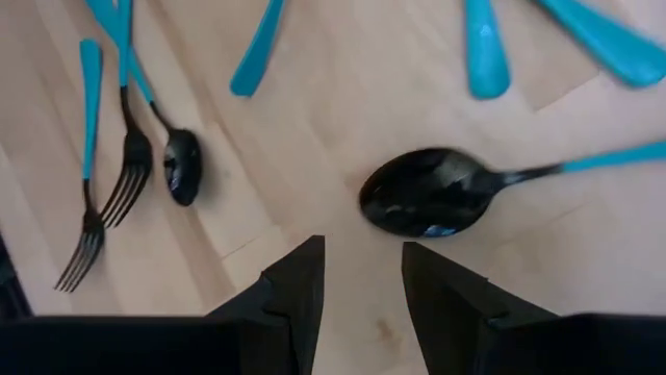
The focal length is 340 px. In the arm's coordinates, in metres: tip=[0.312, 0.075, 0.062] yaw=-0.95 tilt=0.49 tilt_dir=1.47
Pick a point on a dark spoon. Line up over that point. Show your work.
Dark spoon: at (432, 193)
Going straight down, the gripper lands at: (400, 224)
Gap right in the picture ~ 0.015 m
Gap up in the picture ~ 0.015 m
Picture right, in the arm's axes = (cos(yaw), sin(yaw)) = (cos(-0.95), sin(-0.95)) = (0.582, -0.813)
Picture up, in the arm's axes = (-sin(yaw), cos(yaw)) = (0.813, 0.582)
Move = gap right * picture right + gap up * picture up = 0.015 * (0.582, -0.813) + 0.015 * (0.813, 0.582) = (0.021, -0.003) m
New position = tip + move = (0.312, 0.075) + (0.021, -0.003) = (0.333, 0.072) m
Distance to move = sqrt(0.021**2 + (-0.003)**2) = 0.021 m
Lined up already (within 0.02 m)? 0.021 >= 0.02, so no
